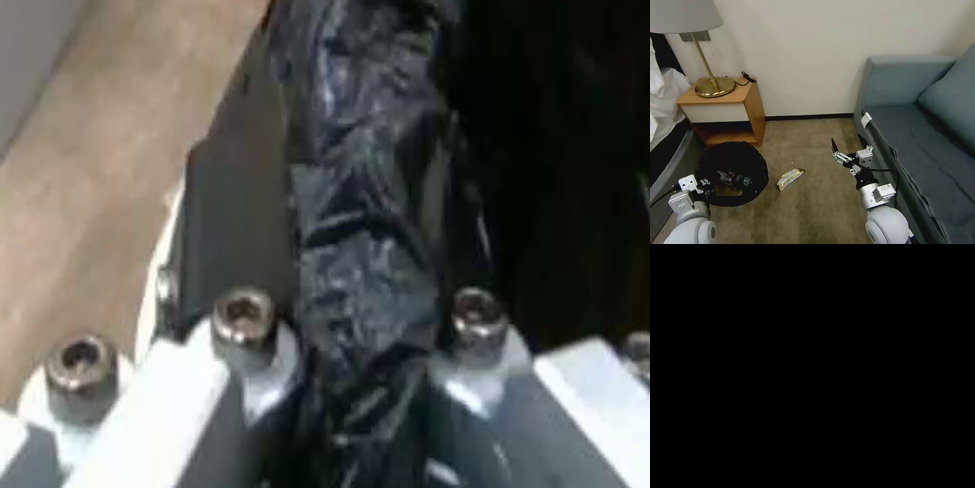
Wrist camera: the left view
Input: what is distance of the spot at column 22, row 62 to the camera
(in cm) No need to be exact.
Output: 58 cm
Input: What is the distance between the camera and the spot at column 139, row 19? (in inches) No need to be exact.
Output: 26 in
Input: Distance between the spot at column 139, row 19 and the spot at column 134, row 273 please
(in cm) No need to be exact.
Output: 20 cm
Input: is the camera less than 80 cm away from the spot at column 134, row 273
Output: yes
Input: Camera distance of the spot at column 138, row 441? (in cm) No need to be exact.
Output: 8 cm
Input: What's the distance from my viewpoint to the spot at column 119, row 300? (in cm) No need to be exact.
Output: 54 cm
